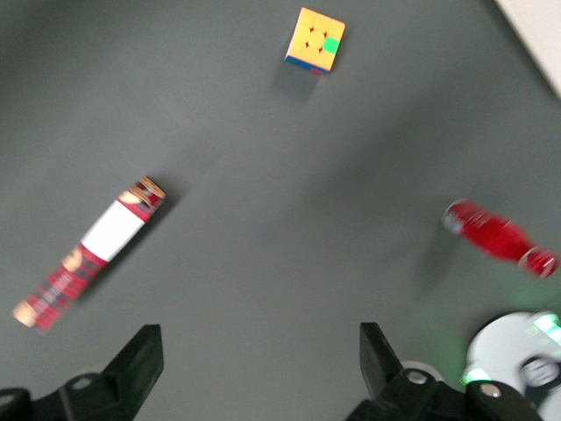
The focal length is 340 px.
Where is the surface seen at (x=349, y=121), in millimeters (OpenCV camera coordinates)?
(97, -138, 499)

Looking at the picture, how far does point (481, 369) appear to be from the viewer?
580 millimetres

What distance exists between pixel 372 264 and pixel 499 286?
24.7cm

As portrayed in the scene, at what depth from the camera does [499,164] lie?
1.776 feet

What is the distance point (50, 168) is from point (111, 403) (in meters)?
0.496

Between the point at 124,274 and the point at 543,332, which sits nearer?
the point at 124,274

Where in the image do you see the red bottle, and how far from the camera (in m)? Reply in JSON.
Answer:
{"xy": [498, 237], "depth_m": 0.437}

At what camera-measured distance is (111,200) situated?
0.500m

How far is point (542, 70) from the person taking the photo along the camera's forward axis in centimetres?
50.4

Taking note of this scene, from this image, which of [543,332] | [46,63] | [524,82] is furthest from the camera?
[543,332]

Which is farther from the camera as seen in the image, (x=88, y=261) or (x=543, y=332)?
(x=543, y=332)

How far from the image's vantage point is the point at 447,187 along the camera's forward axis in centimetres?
54.5

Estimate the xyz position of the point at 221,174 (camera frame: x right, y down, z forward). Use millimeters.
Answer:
(-92, -59, 505)

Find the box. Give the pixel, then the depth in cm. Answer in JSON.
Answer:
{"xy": [92, 253], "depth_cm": 43.6}

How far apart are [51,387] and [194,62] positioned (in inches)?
23.14

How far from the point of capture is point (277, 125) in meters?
0.492

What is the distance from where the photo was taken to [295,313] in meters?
0.587

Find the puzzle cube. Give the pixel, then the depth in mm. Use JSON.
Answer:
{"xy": [315, 39], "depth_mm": 425}

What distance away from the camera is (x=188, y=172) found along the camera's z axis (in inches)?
19.64

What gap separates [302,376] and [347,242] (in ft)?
0.894
